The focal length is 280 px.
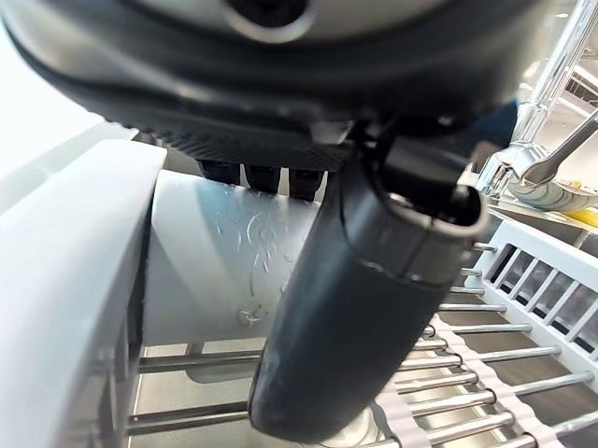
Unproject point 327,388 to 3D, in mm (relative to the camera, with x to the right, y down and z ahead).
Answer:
(4, 39, 72)

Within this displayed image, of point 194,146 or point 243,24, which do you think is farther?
point 194,146

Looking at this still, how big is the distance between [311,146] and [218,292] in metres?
0.057

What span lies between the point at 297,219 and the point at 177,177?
0.048 metres

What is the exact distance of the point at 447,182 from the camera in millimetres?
58

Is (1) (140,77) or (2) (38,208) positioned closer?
(1) (140,77)

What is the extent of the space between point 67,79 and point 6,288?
4.4 centimetres

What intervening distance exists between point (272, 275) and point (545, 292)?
0.319 meters

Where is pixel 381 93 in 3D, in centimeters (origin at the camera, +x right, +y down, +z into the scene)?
(1.2, -2.5, 5.0)

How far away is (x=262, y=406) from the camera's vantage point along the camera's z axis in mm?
82

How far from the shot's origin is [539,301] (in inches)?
11.36

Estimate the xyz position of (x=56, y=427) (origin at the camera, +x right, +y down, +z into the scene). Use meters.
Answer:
(-0.040, 0.030, 0.043)

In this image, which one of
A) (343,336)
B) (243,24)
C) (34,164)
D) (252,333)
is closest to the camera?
(243,24)

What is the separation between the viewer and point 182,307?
0.092 meters

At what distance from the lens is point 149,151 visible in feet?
0.402

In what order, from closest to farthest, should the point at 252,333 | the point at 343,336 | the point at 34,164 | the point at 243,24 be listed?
the point at 243,24
the point at 343,336
the point at 252,333
the point at 34,164

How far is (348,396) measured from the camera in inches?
2.92

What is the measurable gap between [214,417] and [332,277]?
3.71 inches

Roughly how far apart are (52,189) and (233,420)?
0.105 metres

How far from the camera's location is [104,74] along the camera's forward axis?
4.7cm

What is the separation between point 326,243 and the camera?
0.061m

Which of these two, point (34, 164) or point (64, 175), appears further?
point (34, 164)

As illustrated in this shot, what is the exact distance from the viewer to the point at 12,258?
63 millimetres
